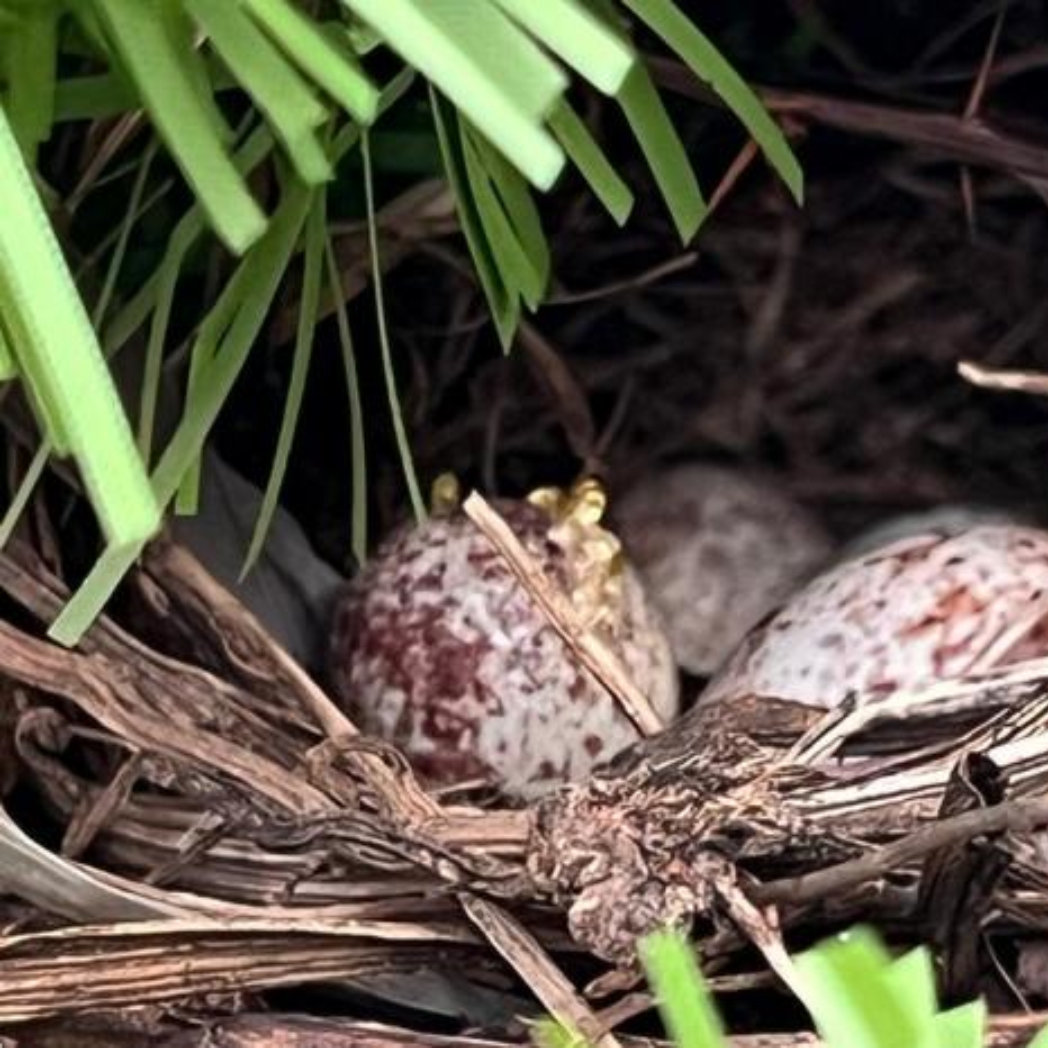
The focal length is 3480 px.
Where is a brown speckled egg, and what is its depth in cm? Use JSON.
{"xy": [920, 619], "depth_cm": 22.8}
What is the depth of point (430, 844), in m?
0.200
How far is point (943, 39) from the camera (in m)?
0.260
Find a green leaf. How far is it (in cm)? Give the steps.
Position in the image: (203, 396)
Endpoints: (73, 639), (306, 190)
Span in the image = sqrt((306 - 73)^2 + (639 - 190)^2) = 506 px
Actual span ≈ 3.0 cm
Distance from the camera = focal length * actual span / span in the image = 3480 * 3.0 / 506 = 20.6 cm
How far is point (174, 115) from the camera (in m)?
0.185
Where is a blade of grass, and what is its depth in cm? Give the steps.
Position in the image: (295, 378)
Endpoints: (241, 576), (322, 194)
Span in the image = sqrt((322 - 241)^2 + (576 - 194)^2) = 390 px
Actual span ≈ 2.4 cm
Distance from the camera = focal length * actual span / span in the image = 3480 * 2.4 / 390 = 21.4 cm
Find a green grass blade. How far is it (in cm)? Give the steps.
Position in the image: (387, 349)
Endpoints: (360, 138), (419, 520)
Span in the image = sqrt((419 - 360)^2 + (520 - 138)^2) = 387 px
Actual span ≈ 2.3 cm
Distance from the camera = focal length * actual span / span in the image = 3480 * 2.3 / 387 = 20.7 cm
